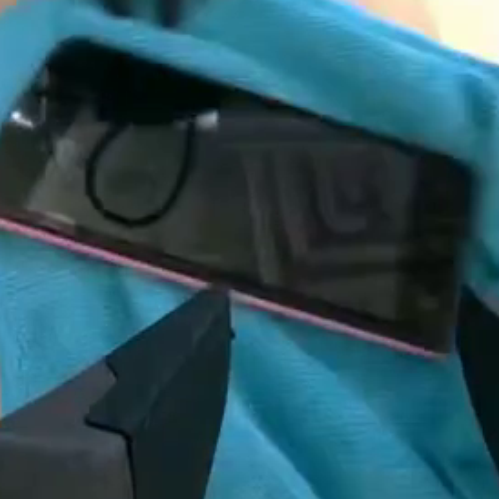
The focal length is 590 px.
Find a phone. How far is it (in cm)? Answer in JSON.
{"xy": [152, 168], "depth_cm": 18.9}
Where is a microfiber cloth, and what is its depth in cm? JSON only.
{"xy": [354, 463], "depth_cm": 15.9}
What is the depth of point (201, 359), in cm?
8.1
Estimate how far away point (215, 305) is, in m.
0.095
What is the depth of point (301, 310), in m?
0.177
